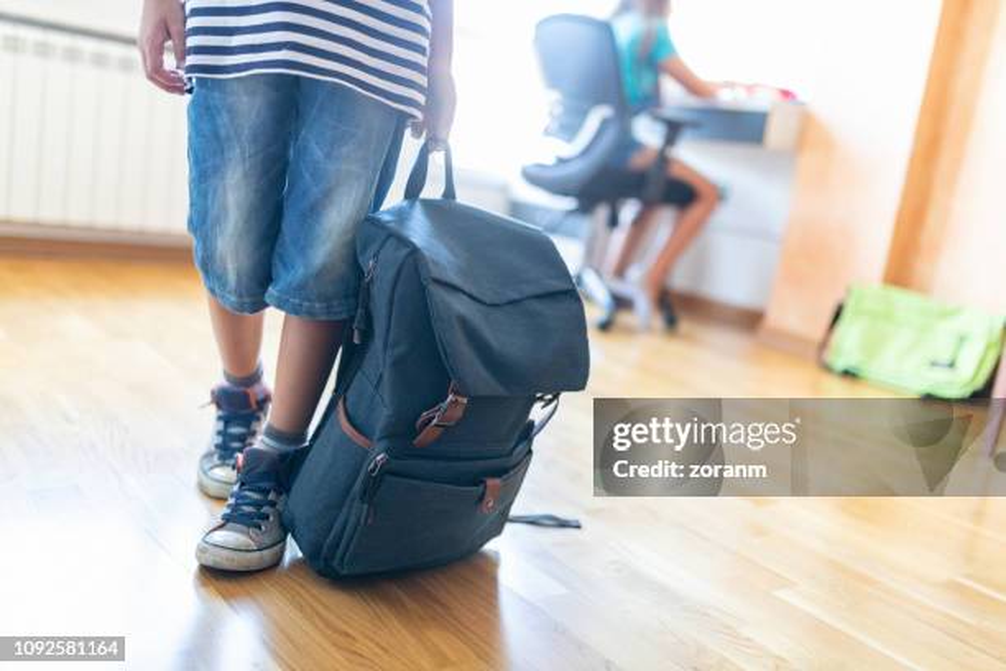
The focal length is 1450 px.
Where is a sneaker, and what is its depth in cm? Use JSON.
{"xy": [249, 518], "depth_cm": 162.8}
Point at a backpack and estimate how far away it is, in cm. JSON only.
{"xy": [438, 388], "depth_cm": 155.5}
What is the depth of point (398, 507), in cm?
155.3
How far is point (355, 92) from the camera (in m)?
1.60
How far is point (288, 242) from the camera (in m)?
1.63
